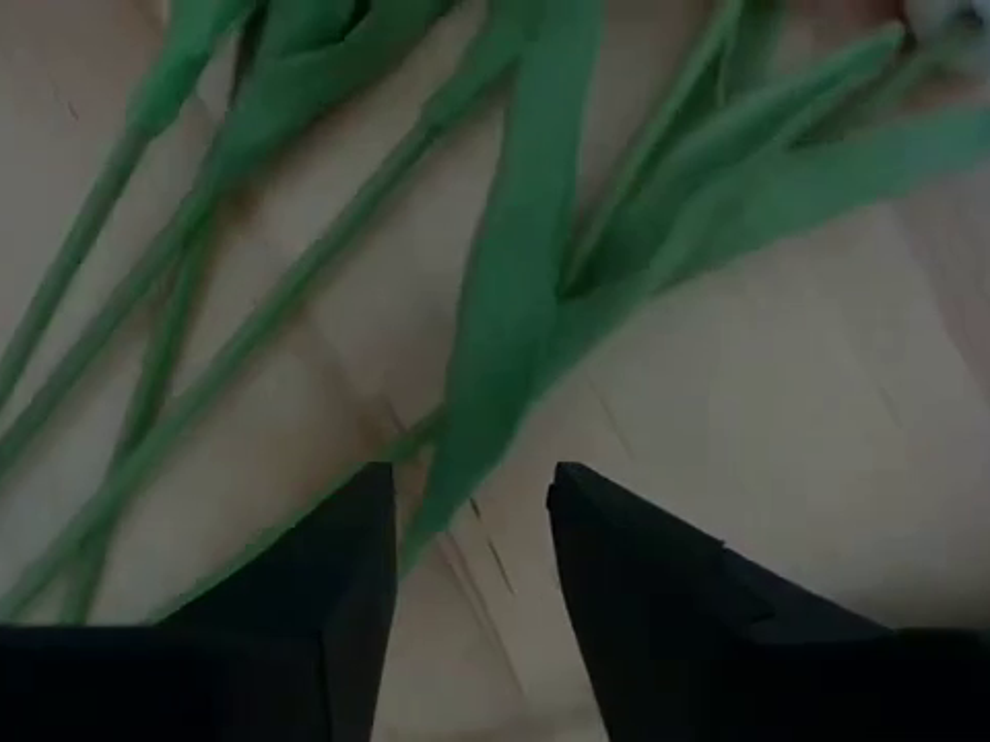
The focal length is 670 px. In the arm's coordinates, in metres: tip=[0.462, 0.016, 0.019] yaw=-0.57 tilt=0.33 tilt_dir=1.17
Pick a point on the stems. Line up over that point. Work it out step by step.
Stems: pixel (514, 353)
Spot straight below the gripper: (476, 463)
Error right in the image: about 0.006 m
Error up in the image: about 0.022 m
Image right, in the arm's axes = (cos(yaw), sin(yaw)) = (cos(-0.57), sin(-0.57)) = (0.842, -0.540)
Image up, in the arm's axes = (-sin(yaw), cos(yaw)) = (0.540, 0.842)
Move = error right * image right + error up * image up = 0.006 * (0.842, -0.540) + 0.022 * (0.540, 0.842) = (0.017, 0.015) m
Target = tip + move = (0.462, 0.016) + (0.017, 0.015) = (0.479, 0.031) m
Distance to move = sqrt(0.017^2 + 0.015^2) = 0.023 m
Lined up to begin with (within 0.02 m)? 0.023 >= 0.02, so no
